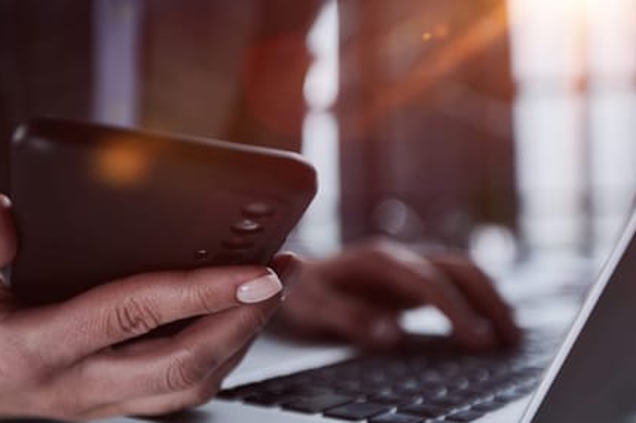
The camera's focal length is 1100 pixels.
measured depth of the laptop keyboard seen at 400,391 = 50 cm
